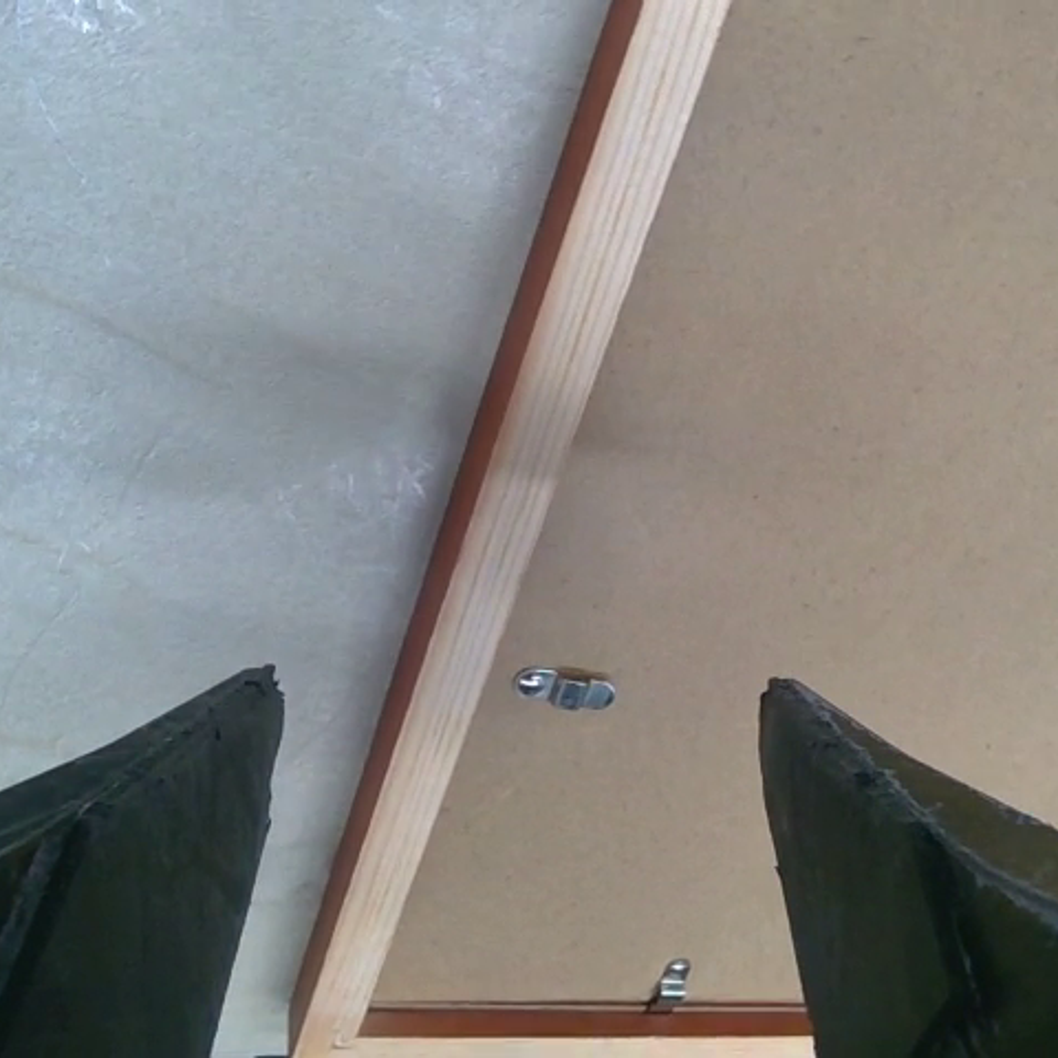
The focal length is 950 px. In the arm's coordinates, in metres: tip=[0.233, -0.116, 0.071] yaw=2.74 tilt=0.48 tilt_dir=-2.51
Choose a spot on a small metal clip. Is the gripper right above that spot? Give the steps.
Small metal clip: at (671, 990)
Where the gripper would land: (465, 553)
Offset right in the image ≈ 0.058 m
Offset up in the image ≈ -0.156 m
Image right, in the arm's axes = (cos(yaw), sin(yaw)) = (cos(2.74), sin(2.74)) = (-0.920, 0.391)
Image up, in the arm's axes = (-sin(yaw), cos(yaw)) = (-0.391, -0.920)
Move = offset right * image right + offset up * image up = 0.058 * (-0.920, 0.391) + (-0.156) * (-0.391, -0.920) = (0.008, 0.166) m
Goal = tip + move = (0.233, -0.116) + (0.008, 0.166) = (0.241, 0.050) m
Distance to move = sqrt(0.008^2 + 0.166^2) = 0.166 m
Lined up (within 0.02 m)? 0.166 >= 0.02, so no
